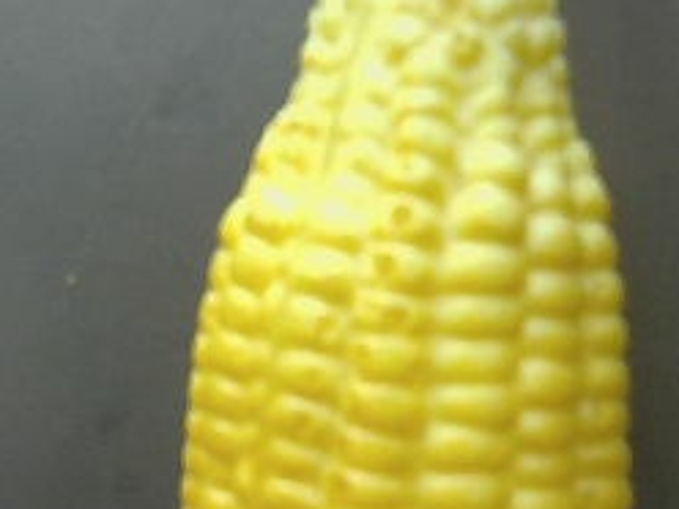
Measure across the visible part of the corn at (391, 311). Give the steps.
True span ≈ 3.8 cm
Edge pixels: (201, 311), (620, 311)
Span in the image = 620 - 201 = 419 px
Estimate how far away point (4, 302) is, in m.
0.17
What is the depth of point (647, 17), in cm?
13.5
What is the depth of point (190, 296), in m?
0.16
